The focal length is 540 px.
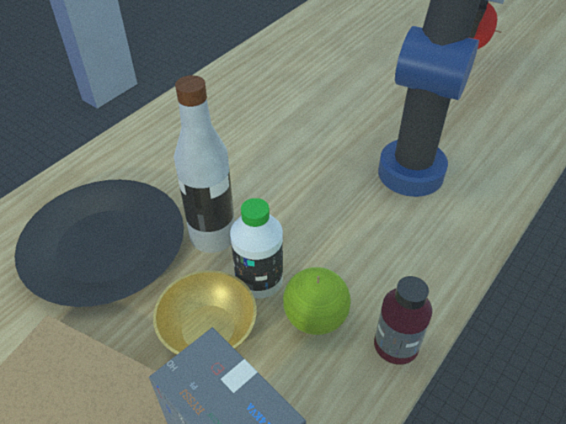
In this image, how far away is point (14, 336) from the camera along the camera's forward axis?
60.6cm

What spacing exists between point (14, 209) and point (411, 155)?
0.543 metres

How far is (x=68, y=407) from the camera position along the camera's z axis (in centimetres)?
51.9

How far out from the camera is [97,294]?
0.628m

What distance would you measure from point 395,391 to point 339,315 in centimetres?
9.6

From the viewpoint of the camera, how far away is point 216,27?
2.705 m

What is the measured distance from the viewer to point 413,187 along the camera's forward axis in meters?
0.735

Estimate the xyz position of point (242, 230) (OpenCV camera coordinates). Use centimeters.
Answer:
(-4.3, 2.0, 57.7)

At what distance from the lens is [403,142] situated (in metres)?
0.721

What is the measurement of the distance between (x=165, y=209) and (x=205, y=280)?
0.461 ft

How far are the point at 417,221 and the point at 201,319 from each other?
30.9 cm

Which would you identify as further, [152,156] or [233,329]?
[152,156]

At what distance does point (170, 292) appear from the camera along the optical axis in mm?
609

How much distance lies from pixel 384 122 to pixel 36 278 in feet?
1.813

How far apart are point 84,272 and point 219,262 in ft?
0.541

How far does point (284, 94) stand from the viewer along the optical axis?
91.9 cm

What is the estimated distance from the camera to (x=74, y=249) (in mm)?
687

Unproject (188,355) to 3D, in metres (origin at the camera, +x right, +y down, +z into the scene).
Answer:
(-0.069, 0.104, 0.395)

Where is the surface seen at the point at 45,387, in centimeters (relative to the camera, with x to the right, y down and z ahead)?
(-23.4, 17.4, 53.2)
